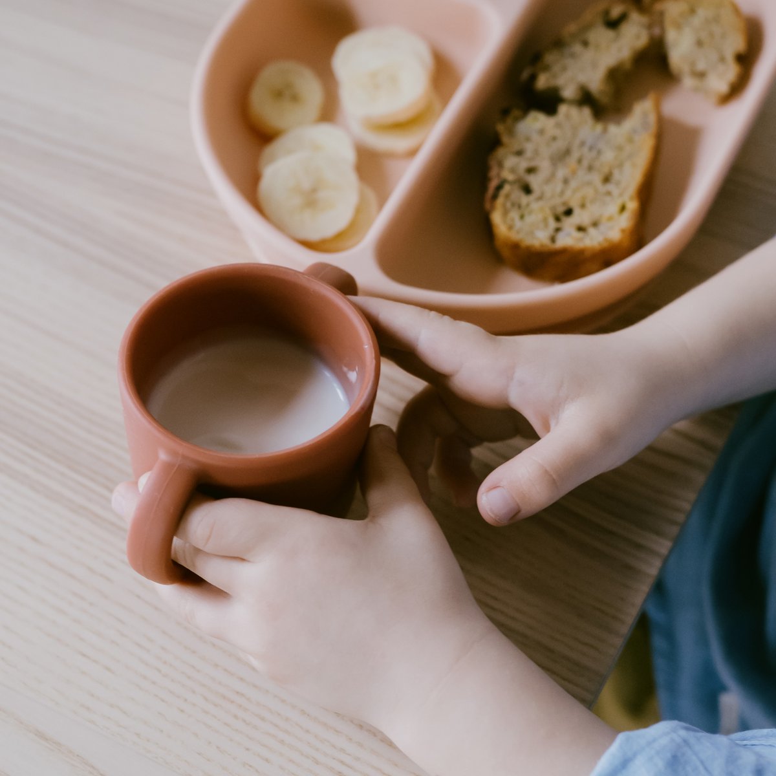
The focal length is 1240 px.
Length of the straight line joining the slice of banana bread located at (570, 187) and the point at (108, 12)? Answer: 20.6 centimetres
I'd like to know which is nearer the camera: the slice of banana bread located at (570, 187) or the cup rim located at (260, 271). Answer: the cup rim
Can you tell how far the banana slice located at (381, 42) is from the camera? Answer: 48.7 centimetres
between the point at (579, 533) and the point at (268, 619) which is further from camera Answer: the point at (579, 533)
